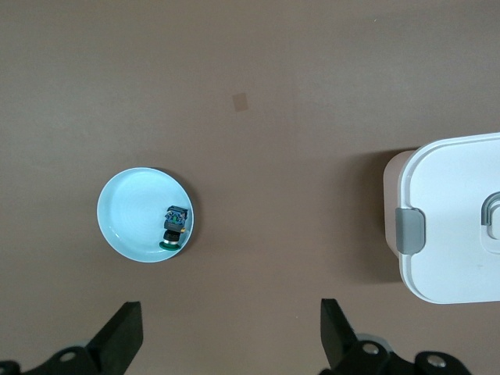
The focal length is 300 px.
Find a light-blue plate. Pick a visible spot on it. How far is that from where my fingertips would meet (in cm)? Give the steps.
Where the fingertips would meet: pixel (233, 305), depth ≈ 16.4 cm
Light-blue plate: pixel (133, 212), depth ≈ 58.7 cm
Forward = object depth − fingertip depth = 58.7 − 16.4 = 42.3 cm
Right of the fingertips ≈ -22.2 cm
Down from the fingertips ≈ -2.1 cm
Straight-line distance = √(forward² + right² + down²) = √(42.3² + (-22.2)² + (-2.1)²) = 47.8 cm
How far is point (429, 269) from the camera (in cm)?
41.8
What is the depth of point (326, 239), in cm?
58.0
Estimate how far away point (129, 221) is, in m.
0.591
